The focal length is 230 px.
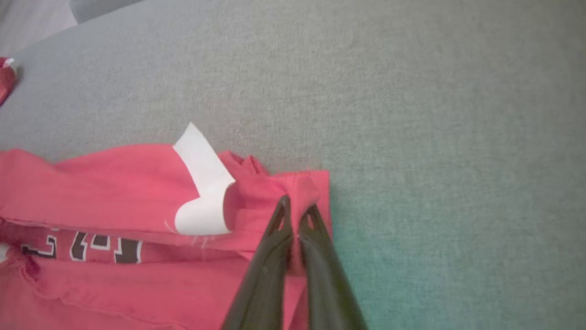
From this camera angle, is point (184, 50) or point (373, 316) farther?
point (184, 50)

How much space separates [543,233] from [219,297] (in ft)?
0.655

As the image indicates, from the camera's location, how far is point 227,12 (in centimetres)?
22.5

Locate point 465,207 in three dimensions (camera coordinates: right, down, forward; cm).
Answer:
(10.6, 1.5, 13.6)

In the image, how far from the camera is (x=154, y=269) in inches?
6.17

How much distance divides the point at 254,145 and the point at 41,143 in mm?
248

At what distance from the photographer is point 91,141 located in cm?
21.0

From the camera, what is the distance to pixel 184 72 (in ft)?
0.681

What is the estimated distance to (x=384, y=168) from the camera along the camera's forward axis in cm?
15.0

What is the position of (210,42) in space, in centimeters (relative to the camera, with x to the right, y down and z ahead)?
(-7.9, -13.5, 21.4)

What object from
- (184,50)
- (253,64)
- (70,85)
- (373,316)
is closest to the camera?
(373,316)

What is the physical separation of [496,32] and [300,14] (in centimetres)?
15.8

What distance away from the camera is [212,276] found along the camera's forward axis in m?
0.147

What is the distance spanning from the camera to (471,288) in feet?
0.417

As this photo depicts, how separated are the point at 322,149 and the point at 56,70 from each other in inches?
14.20

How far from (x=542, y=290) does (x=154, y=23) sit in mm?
408

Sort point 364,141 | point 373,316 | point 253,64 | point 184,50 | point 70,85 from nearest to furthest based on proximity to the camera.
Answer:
point 373,316, point 364,141, point 253,64, point 184,50, point 70,85

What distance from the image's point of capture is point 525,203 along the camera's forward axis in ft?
0.428

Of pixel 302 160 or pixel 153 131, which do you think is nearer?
pixel 302 160

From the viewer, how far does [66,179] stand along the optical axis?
6.74 inches

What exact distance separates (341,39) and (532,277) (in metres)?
0.208

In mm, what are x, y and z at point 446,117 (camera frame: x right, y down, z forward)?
(104, -45, 151)

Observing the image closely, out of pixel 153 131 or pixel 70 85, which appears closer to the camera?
pixel 153 131
